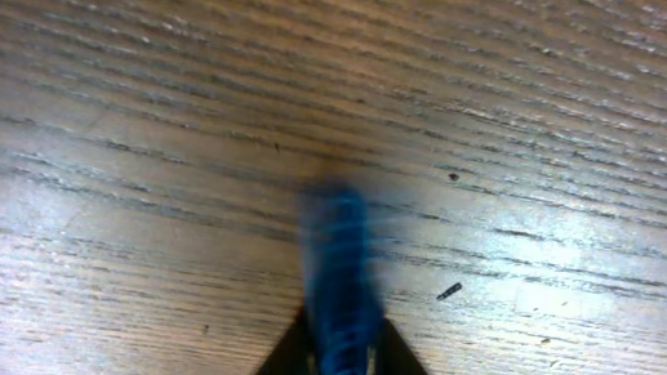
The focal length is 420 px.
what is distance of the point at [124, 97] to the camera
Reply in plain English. Its depth is about 6.7 cm.
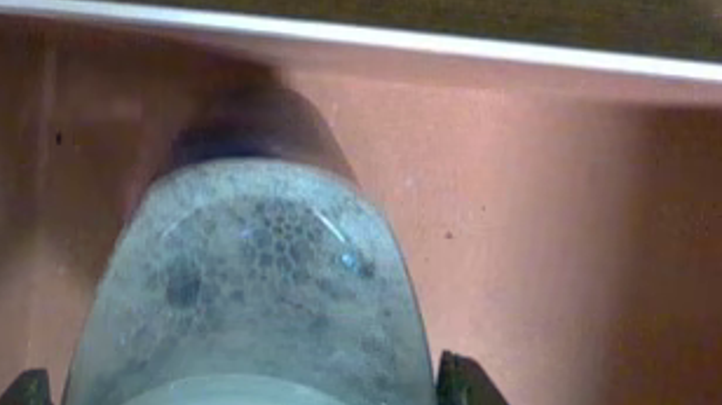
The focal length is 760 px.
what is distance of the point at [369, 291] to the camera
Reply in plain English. Its depth is about 9.2 cm.
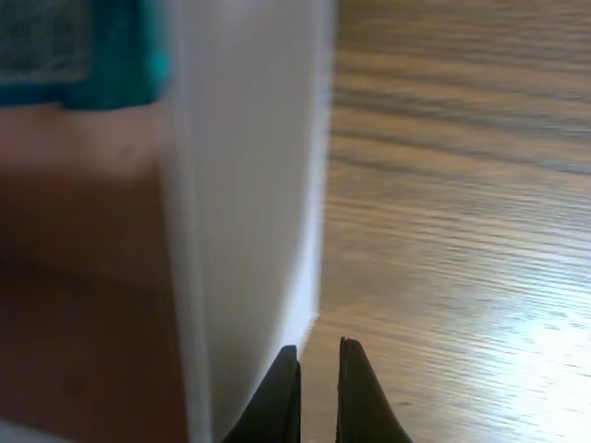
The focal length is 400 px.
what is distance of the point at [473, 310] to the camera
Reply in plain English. Its depth is about 14.6 cm.
